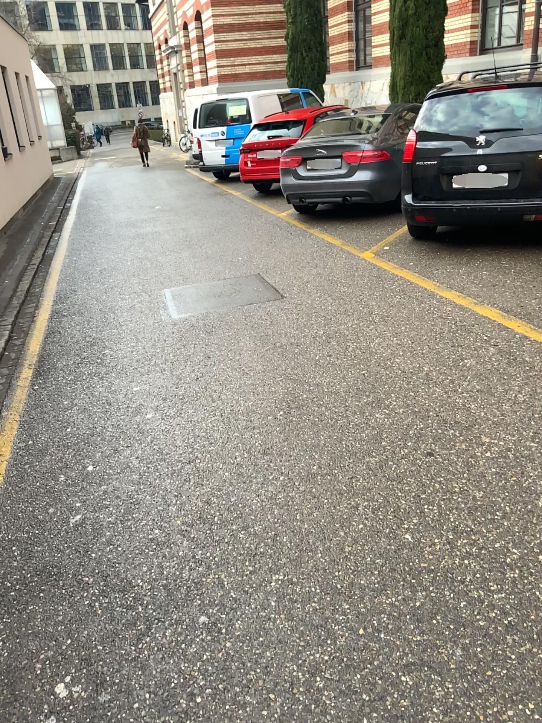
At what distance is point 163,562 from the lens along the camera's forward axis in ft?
7.46

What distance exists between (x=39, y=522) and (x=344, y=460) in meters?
1.38

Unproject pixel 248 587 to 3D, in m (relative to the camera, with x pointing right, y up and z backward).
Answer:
(-0.07, -0.82, -2.11)

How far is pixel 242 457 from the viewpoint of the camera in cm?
289

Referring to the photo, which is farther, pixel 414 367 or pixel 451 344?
pixel 451 344

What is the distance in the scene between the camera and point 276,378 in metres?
3.69

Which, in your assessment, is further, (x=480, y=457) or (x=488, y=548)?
(x=480, y=457)

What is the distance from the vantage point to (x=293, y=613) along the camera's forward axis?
6.48ft

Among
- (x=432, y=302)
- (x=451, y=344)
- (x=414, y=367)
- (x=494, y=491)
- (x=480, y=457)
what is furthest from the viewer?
(x=432, y=302)

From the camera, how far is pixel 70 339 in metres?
4.68

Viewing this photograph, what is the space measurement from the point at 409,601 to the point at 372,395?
5.00ft

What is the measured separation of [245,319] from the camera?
4746mm

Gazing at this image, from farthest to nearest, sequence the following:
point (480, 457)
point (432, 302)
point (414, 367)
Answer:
point (432, 302)
point (414, 367)
point (480, 457)

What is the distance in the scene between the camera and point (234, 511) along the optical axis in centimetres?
252

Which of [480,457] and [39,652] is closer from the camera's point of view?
[39,652]

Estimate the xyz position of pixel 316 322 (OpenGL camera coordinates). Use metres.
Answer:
(0.35, 0.24, -4.52)

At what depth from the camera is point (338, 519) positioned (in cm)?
239

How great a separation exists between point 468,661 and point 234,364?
2506 millimetres

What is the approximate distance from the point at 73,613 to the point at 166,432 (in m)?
1.22

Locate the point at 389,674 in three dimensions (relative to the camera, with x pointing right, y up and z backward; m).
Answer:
(0.35, -0.93, -1.74)

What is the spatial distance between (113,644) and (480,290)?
3857mm

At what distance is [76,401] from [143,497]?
1.25 meters

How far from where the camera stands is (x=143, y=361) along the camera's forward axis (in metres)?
4.16
